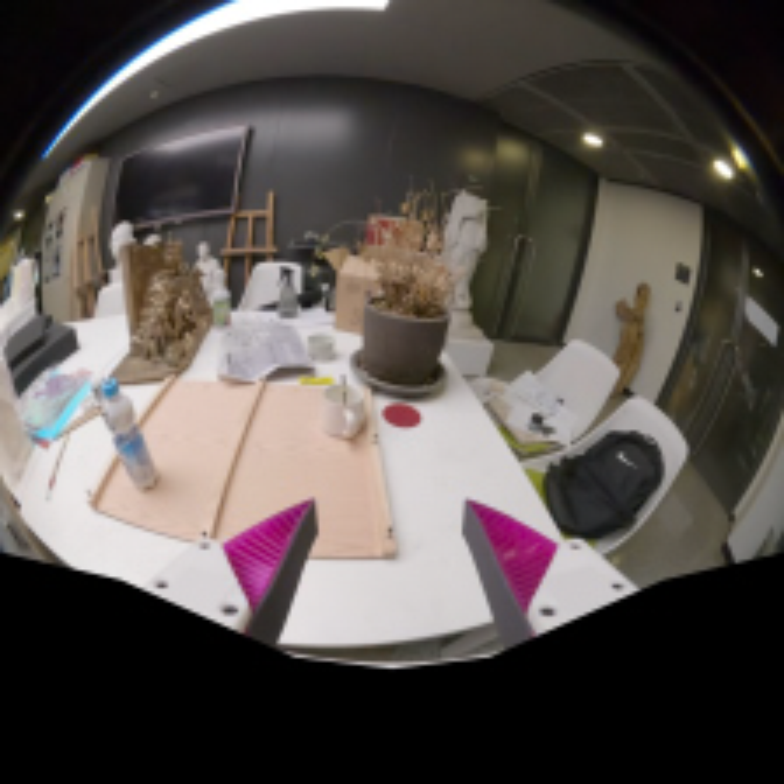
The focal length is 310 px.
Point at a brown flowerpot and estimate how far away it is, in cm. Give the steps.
Position in the image: (407, 344)
Edge pixels: (364, 342), (440, 353)
Span in the image = sqrt((440 - 364)**2 + (353 - 342)**2) = 77 px
True span ~ 19.4 cm
Distance = focal length * true span / span in the image = 310 * 19.4 / 77 = 78.1 cm
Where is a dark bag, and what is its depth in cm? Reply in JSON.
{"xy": [603, 488], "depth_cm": 76.6}
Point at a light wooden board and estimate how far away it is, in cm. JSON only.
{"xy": [183, 456], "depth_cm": 48.0}
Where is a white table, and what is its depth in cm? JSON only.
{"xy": [421, 561], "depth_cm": 40.2}
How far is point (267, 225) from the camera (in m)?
2.178
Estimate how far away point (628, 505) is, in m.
0.680
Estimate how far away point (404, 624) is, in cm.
31.0
